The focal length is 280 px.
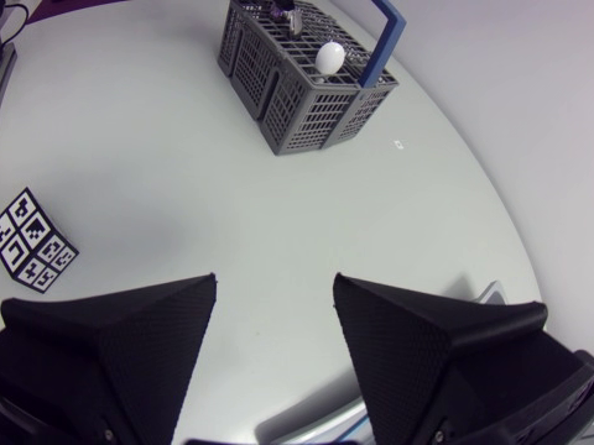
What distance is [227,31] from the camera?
0.333 meters

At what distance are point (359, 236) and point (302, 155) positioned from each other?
127 mm

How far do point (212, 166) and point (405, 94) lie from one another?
1.561 ft

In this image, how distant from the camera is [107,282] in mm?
212

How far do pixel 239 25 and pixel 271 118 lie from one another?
143 millimetres

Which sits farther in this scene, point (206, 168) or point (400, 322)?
point (206, 168)

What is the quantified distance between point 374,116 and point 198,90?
29.6 cm

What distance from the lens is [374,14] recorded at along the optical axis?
0.633 m

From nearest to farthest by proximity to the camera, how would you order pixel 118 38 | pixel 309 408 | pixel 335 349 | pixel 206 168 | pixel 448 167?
pixel 309 408 → pixel 335 349 → pixel 206 168 → pixel 118 38 → pixel 448 167

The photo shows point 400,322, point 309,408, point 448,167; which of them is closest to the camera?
point 400,322

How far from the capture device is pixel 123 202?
9.76 inches

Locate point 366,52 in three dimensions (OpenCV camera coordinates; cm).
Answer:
(9.7, -22.5, 31.9)

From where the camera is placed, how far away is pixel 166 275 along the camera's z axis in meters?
0.238

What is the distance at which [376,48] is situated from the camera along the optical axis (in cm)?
23.2

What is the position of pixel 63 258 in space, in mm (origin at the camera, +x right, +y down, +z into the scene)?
(-209, 37, 189)

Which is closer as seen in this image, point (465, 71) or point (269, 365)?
point (269, 365)

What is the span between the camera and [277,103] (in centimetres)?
29.8

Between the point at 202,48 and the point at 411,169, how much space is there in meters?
0.406

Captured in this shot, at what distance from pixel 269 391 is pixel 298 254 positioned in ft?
0.474

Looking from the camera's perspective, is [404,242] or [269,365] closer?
[269,365]

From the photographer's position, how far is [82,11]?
344 mm

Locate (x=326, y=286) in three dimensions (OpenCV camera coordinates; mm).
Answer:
(31, 67, 292)

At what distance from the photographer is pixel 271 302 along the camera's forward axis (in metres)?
0.265
